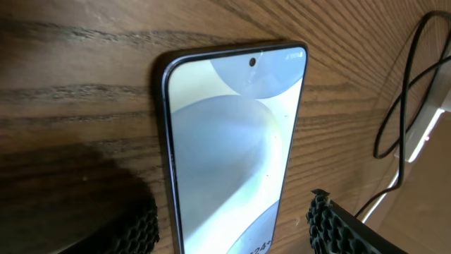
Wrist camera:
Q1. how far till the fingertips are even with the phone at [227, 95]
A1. Roughly 1.4 centimeters ahead of the tips.

